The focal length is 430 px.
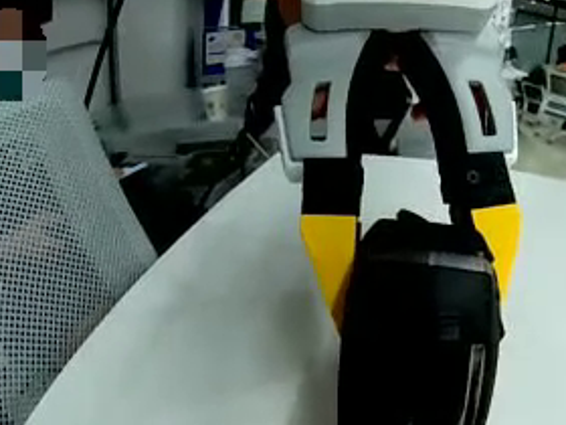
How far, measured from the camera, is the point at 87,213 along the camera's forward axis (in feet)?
0.934

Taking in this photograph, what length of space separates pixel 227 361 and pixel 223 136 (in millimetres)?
1008

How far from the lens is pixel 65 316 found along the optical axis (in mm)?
250

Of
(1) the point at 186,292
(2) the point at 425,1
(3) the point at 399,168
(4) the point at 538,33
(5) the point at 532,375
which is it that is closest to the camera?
(2) the point at 425,1

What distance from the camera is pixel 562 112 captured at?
3757 mm

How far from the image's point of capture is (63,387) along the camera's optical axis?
196mm

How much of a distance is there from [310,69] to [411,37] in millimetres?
46

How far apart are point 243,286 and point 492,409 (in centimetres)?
16.7

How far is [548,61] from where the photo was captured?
4.567 metres

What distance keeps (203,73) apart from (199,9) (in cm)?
47.2

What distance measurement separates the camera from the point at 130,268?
305 millimetres

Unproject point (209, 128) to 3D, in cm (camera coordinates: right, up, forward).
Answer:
(-21.4, 23.8, 118.3)

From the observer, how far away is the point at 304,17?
16.8 centimetres

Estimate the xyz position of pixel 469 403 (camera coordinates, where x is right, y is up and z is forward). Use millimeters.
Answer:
(51, -52, 101)

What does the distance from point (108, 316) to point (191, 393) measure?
96mm

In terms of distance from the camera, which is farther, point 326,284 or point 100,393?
point 100,393

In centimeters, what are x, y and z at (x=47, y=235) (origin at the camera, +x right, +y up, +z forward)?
(-15.7, -0.5, 25.2)

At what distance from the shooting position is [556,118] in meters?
3.816

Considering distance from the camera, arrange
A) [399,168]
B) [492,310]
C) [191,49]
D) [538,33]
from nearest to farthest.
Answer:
1. [492,310]
2. [399,168]
3. [191,49]
4. [538,33]

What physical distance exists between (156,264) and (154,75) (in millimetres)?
2352

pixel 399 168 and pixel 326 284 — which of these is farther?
pixel 399 168

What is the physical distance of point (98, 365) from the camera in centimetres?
21.0
